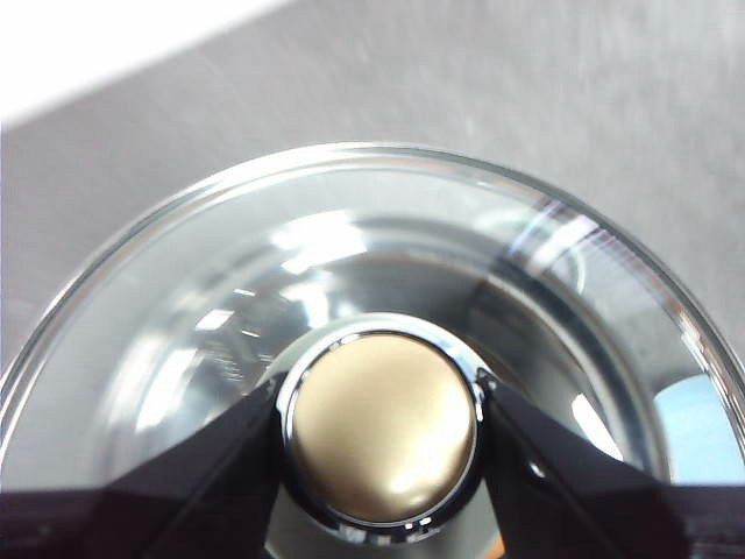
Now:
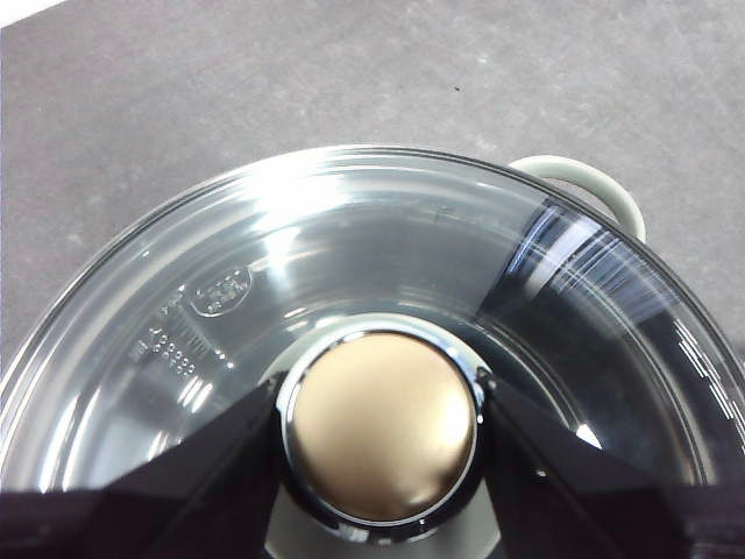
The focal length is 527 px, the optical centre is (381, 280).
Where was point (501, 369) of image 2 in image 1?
hidden
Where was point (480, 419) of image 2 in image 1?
moved
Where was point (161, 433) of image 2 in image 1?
hidden
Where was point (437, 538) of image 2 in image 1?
moved
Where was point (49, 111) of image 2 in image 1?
[119, 177]
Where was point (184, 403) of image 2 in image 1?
hidden
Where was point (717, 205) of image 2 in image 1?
[667, 261]
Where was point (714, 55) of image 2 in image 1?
[668, 137]
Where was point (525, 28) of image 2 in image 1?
[510, 114]
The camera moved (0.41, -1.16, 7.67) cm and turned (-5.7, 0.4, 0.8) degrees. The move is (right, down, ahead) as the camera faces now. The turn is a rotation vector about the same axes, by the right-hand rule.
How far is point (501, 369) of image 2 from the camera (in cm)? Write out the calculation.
Same point in image 1: hidden, so can't triangulate
Depth ≈ 17.5 cm
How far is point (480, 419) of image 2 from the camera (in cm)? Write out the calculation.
Same point in image 1: it moved, so can't triangulate
Depth ≈ 11.2 cm
